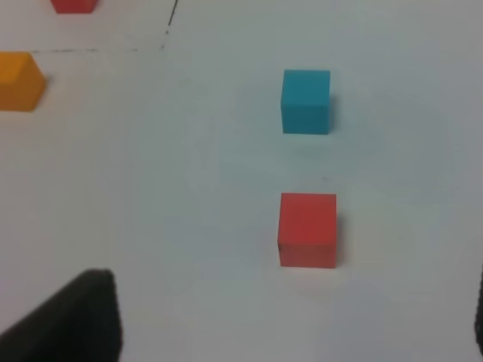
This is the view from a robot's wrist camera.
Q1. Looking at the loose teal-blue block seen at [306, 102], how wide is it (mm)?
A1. 41 millimeters

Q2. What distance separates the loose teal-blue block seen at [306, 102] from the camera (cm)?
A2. 42.9 centimeters

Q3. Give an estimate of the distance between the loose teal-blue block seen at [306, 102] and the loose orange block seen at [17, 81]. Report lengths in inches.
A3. 10.4 inches

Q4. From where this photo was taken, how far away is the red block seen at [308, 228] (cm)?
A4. 35.7 centimeters

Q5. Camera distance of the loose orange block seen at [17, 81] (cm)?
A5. 47.2 centimeters

